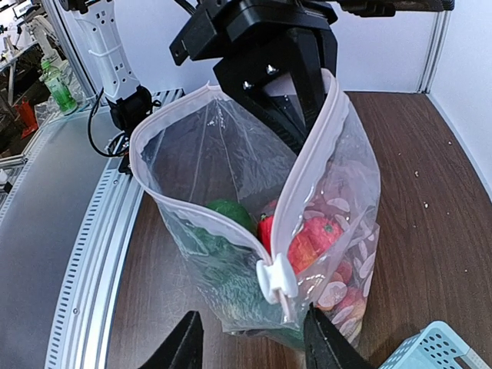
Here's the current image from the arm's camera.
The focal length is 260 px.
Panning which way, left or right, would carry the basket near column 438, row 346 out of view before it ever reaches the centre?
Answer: left
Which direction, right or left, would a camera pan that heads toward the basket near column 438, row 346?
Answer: right
